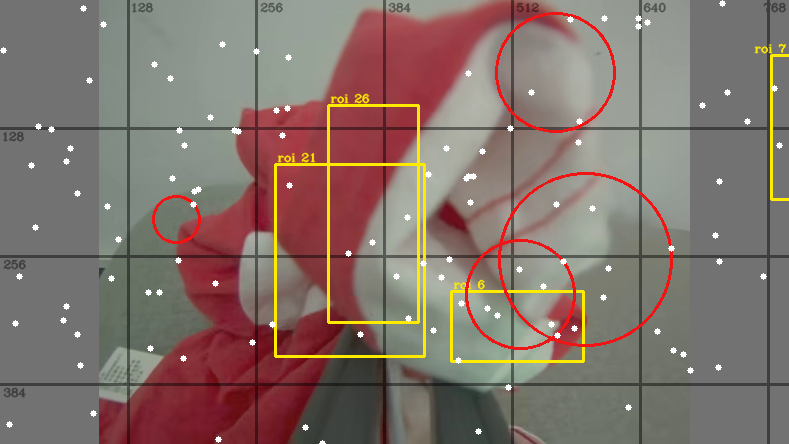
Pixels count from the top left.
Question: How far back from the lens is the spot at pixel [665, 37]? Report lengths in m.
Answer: ~0.390 meters

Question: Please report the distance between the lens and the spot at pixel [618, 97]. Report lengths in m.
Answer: ~0.449 meters

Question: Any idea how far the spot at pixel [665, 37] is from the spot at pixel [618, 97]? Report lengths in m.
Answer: ~0.094 meters

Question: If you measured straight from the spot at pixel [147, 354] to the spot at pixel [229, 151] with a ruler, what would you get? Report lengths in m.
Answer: ~0.292 meters

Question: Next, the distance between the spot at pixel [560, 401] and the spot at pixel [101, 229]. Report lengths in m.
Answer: ~0.613 meters

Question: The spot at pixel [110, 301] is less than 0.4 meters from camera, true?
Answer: Yep

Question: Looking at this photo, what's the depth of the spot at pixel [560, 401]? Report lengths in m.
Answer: ~0.219 meters

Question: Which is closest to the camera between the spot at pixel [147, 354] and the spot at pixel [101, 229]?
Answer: The spot at pixel [147, 354]

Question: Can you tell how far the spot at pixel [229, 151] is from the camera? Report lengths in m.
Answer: ~0.405 meters

